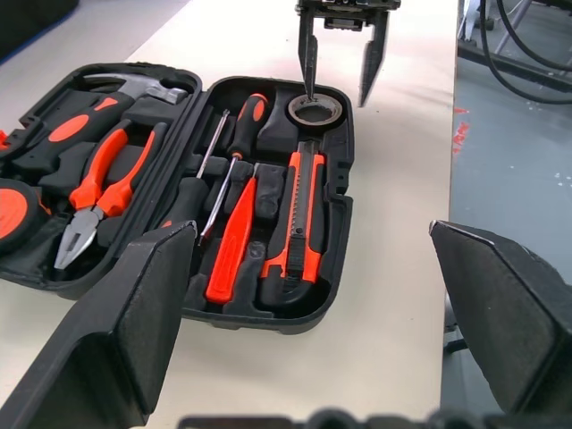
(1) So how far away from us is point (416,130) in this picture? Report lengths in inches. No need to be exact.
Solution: The depth is 14 in.
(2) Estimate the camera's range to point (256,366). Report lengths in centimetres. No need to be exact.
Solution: I'd say 22 cm.
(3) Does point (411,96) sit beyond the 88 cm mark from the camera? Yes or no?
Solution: no
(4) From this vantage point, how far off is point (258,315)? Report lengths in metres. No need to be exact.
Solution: Estimated at 0.21 m.
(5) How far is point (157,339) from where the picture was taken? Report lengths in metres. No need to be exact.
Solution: Roughly 0.07 m.
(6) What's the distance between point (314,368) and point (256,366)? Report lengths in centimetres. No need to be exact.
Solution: My estimate is 4 cm.
